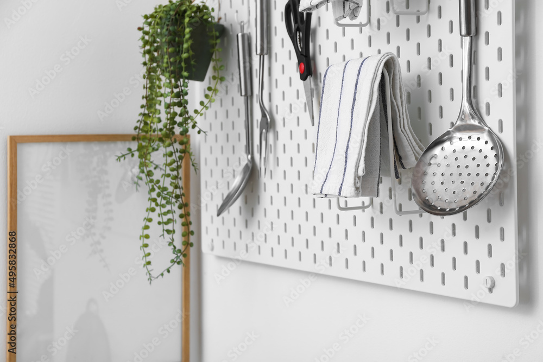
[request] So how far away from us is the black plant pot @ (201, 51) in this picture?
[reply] About 127.3 cm.
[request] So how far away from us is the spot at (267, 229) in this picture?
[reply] About 123.5 cm.
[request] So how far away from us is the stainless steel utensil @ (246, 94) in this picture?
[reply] About 124.2 cm.
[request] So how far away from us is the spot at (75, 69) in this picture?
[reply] About 133.2 cm.
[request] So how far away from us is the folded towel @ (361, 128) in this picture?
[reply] About 95.3 cm.
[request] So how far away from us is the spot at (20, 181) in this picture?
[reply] About 127.3 cm.
